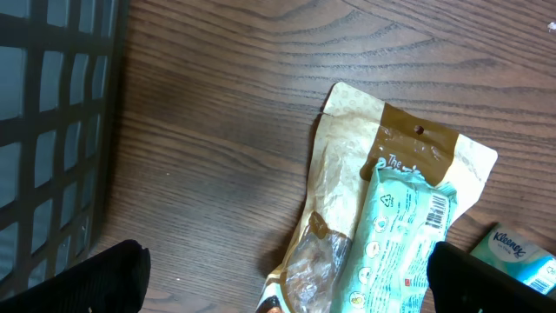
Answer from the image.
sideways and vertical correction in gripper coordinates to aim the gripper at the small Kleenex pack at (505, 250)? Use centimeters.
It's 18.8 cm to the right and 9.9 cm down.
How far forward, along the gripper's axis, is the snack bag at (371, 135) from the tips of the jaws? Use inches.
Roughly 5.1 in ahead of the tips.
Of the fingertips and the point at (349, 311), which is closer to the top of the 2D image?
The fingertips are nearer the top of the 2D image than the point at (349, 311).
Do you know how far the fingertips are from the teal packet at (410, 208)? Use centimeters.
The gap is 14.6 cm.
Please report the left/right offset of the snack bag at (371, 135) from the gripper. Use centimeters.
7.0 cm to the right, roughly.
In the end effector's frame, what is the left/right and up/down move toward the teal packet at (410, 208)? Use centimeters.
The sideways and vertical offset from the gripper's axis to the teal packet at (410, 208) is 9.6 cm to the right and 5.1 cm down.
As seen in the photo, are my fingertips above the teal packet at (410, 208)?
No.
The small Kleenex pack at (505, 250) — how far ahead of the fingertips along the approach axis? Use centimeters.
Approx. 10.3 cm.
